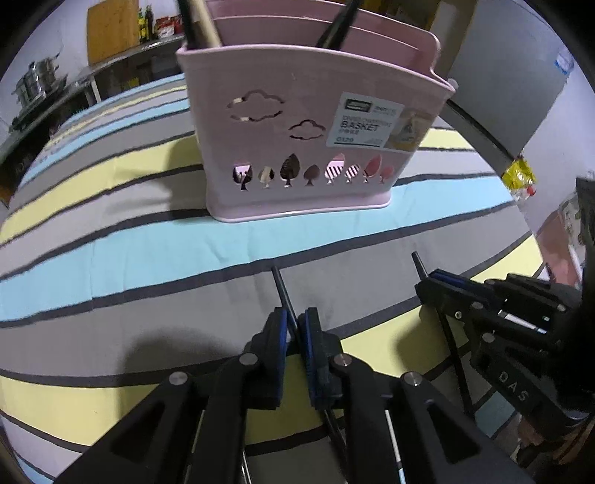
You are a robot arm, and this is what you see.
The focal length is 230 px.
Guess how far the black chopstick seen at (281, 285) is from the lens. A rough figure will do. approx. 13 cm
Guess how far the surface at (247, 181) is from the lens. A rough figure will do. approx. 13 cm
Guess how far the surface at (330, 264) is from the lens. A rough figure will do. approx. 14 cm
